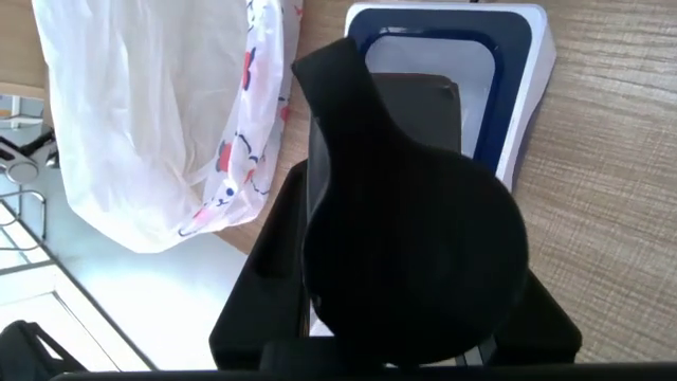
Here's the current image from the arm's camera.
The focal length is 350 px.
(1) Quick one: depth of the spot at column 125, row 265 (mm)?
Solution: About 1958mm.
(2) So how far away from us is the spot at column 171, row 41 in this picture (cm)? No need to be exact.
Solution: About 35cm.
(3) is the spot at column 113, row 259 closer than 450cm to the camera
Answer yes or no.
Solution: Yes.
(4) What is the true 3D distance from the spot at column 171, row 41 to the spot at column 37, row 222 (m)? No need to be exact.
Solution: About 3.11m.
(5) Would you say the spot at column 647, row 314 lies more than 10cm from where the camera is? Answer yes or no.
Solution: Yes.
